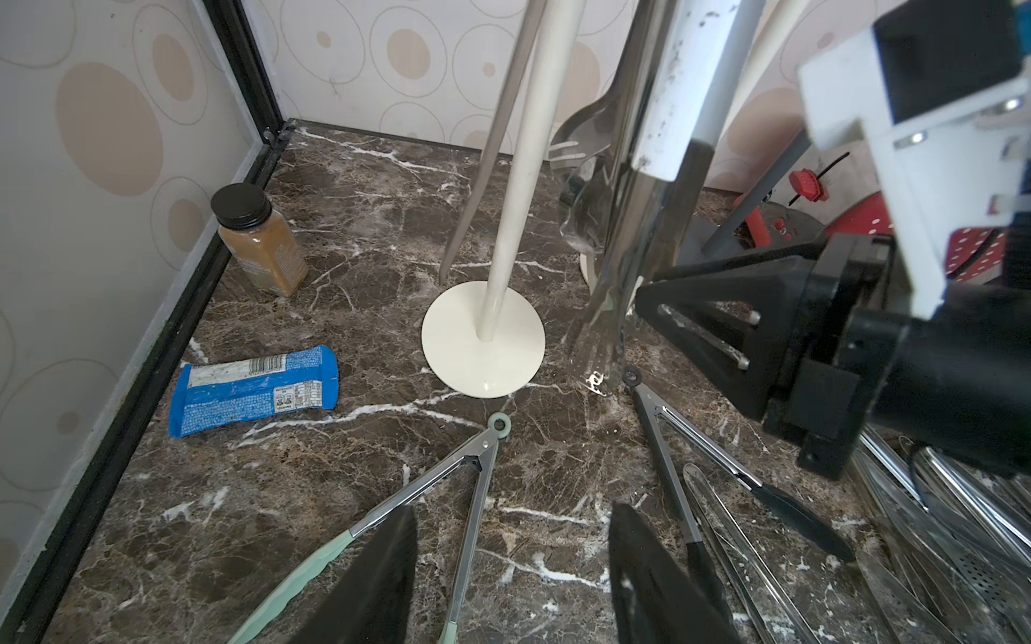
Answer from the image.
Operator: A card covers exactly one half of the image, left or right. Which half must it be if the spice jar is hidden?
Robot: left
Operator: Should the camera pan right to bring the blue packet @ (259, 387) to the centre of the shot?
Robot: no
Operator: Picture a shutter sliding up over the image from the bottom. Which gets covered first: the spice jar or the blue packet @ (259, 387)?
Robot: the blue packet
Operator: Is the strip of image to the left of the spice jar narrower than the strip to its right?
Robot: yes
